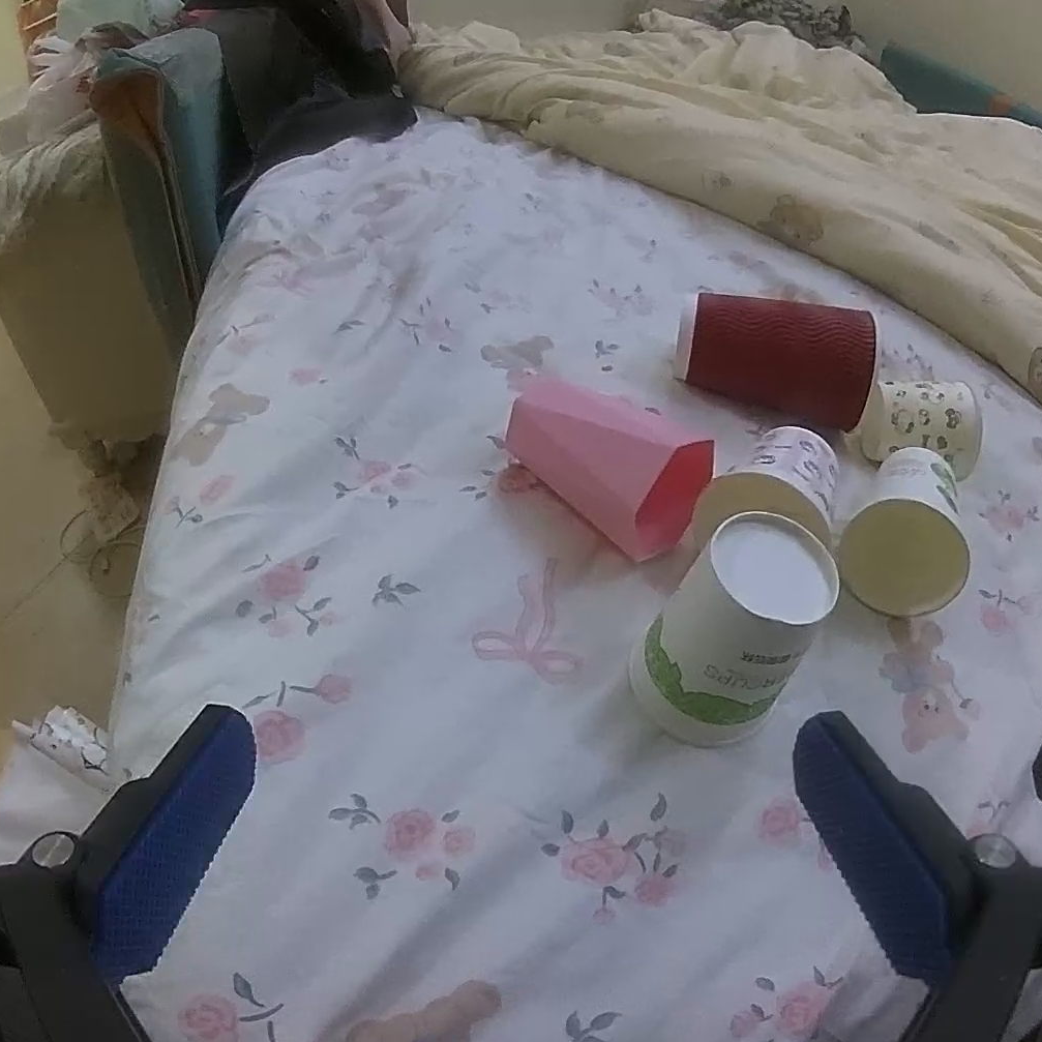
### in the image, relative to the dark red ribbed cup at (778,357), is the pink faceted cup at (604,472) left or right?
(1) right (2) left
2

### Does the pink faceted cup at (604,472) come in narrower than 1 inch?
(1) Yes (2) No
2

